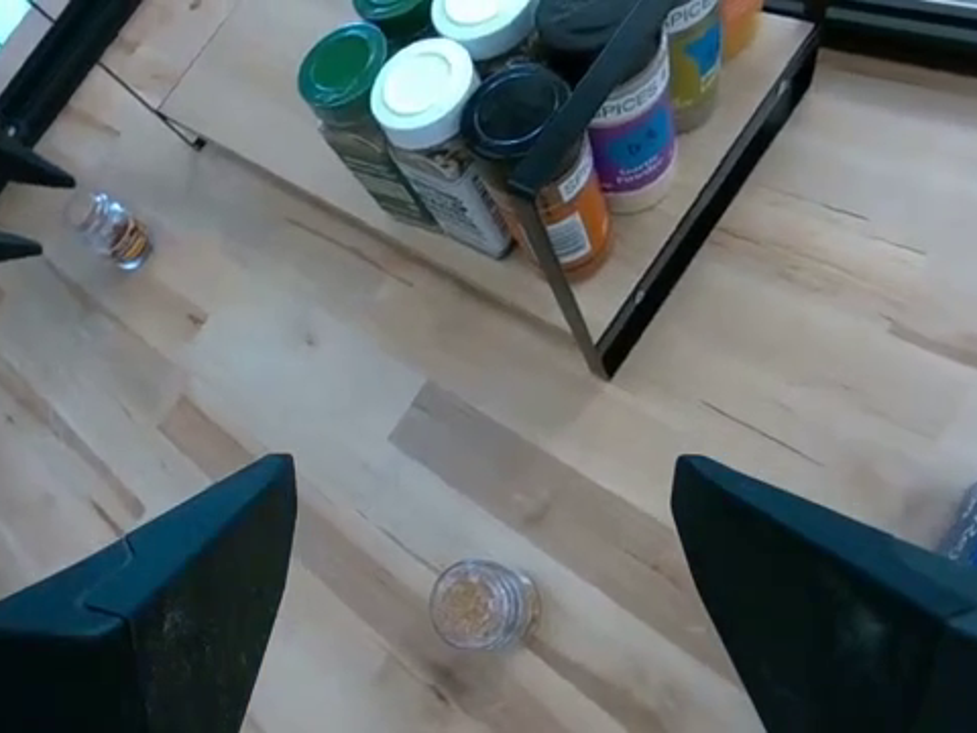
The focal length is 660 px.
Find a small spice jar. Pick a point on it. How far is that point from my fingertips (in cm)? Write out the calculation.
Where the fingertips would meet: pixel (490, 482), depth ≈ 10.9 cm
Small spice jar: pixel (483, 593), depth ≈ 28.2 cm
Ahead = object depth - fingertip depth = 28.2 - 10.9 = 17.3 cm
Right of the fingertips ≈ 1.4 cm
Down from the fingertips ≈ 7.7 cm
Distance = sqrt(ahead^2 + right^2 + down^2) = sqrt(17.3^2 + 1.4^2 + 7.7^2) = 19.0 cm
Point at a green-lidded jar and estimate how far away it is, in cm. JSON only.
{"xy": [342, 62], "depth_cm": 28.7}
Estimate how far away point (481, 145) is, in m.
0.249
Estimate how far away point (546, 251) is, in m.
0.229
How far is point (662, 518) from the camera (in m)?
0.318
